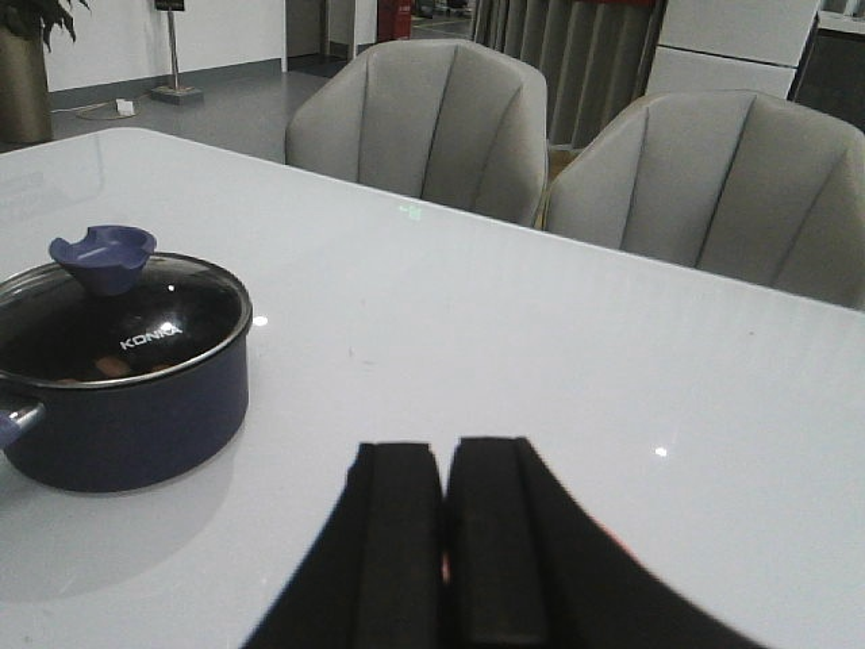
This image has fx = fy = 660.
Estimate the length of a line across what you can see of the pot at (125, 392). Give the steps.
Physical size ≈ 16.6 cm
Edge pixels: (125, 227), (125, 490)
Size in the image = 490 - 227 = 263 px
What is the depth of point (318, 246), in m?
0.764
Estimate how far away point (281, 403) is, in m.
0.510
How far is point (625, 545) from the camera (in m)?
0.420
